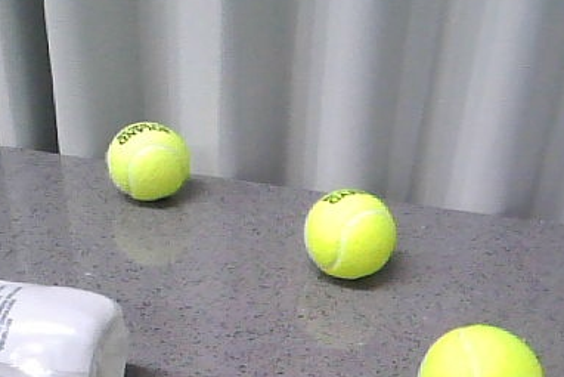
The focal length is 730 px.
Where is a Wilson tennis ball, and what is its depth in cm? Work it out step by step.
Location: (148, 158)
Edge pixels: (107, 161), (189, 161)
Size in the image = 189 − 107 = 82 px
Actual size ≈ 6.8 cm
Depth = focal length × actual size / size in the image = 730 × 6.8 / 82 = 60.5 cm
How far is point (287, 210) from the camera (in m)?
0.644
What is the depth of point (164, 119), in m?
0.701
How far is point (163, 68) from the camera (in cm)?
67.7
